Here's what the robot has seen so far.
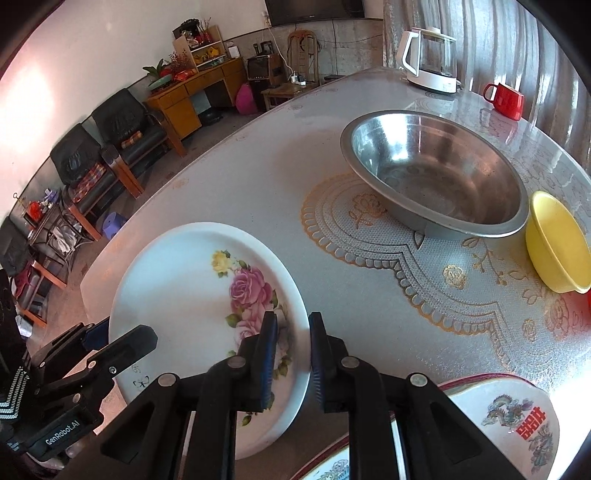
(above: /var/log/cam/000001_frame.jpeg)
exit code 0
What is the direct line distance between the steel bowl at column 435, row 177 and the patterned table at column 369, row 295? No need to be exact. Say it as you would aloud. Fifteen centimetres.
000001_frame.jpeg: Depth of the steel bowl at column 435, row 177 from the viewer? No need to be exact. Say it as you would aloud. Nineteen centimetres.
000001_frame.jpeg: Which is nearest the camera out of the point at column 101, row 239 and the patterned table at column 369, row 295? The patterned table at column 369, row 295.
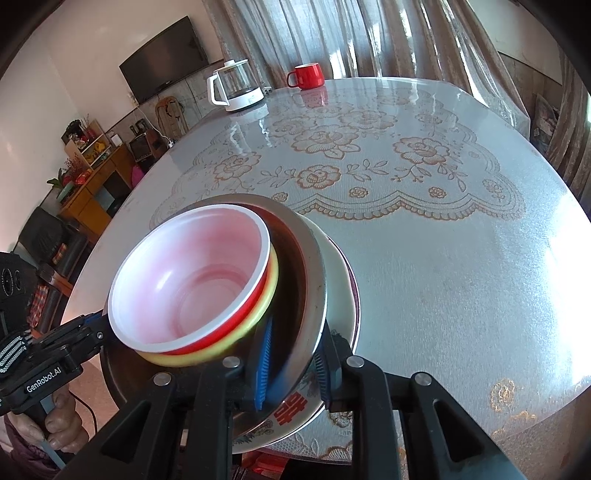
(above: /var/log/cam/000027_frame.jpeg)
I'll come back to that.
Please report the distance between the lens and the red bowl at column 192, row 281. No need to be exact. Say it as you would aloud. Sixteen centimetres.
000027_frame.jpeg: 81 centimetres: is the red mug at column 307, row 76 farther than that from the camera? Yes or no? No.
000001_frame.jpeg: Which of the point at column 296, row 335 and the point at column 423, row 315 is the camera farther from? The point at column 423, row 315.
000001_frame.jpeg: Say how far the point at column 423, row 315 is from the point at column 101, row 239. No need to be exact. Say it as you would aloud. Two hundred fifty-two centimetres.
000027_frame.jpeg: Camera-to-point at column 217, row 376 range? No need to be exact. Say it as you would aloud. Seven centimetres.
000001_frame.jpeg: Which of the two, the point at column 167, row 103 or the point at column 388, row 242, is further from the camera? The point at column 167, row 103.
